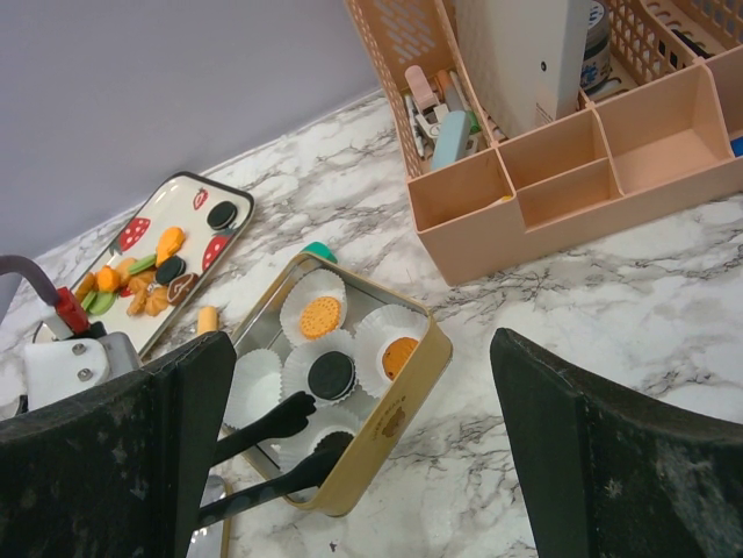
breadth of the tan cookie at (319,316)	2.0 inches.
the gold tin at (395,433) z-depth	14.6 inches.
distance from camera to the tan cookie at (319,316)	18.2 inches.
